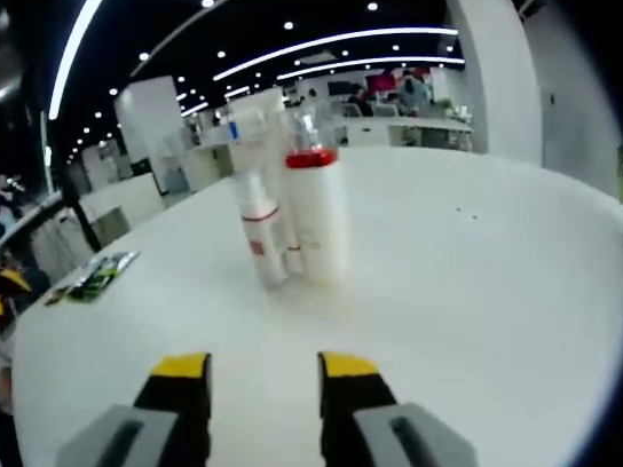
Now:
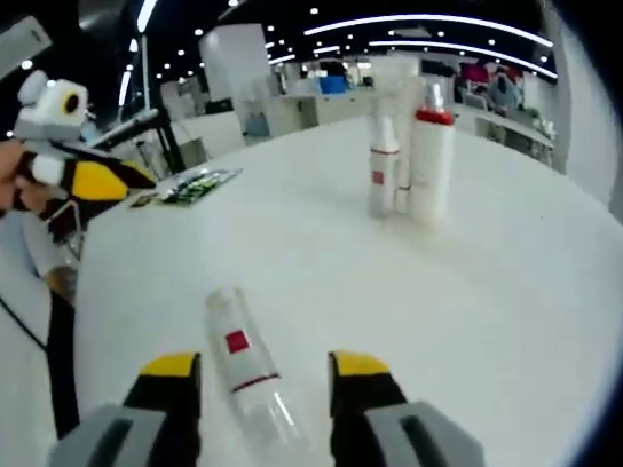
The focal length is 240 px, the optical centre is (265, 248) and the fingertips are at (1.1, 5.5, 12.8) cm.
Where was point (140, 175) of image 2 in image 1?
[19, 287]
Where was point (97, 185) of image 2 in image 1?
out of view
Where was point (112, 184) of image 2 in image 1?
out of view
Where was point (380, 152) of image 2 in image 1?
[253, 220]
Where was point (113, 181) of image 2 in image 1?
out of view
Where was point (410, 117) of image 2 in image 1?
[282, 166]
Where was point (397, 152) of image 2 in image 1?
[274, 213]
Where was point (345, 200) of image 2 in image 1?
[236, 273]
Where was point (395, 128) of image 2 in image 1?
[267, 185]
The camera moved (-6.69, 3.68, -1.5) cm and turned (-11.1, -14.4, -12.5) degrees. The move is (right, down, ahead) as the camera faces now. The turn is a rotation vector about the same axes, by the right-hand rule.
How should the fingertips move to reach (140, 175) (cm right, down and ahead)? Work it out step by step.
Match in image 1: (19, 287)
Lens distortion: too large to triangulate
Depth by eye: about 21.3 cm
Right of the camera: about -12.7 cm
Down from the camera: about -7.4 cm
Offset = (right, down, depth) - fingertips = (-12.7, -7.4, 21.3) - (1.1, 5.5, 12.8) = (-13.8, -12.9, 8.5) cm
Would closing now pinch that exact spot? no
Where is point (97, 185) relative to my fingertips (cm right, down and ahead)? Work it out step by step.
Match in image 1: out of view, so can't triangulate
Depth by eye: about 14.6 cm
Right of the camera: about -12.8 cm
Down from the camera: about -4.7 cm
Offset = (right, down, depth) - fingertips = (-12.8, -4.7, 14.6) - (1.1, 5.5, 12.8) = (-13.9, -10.2, 1.8) cm
Would closing now pinch that exact spot? no
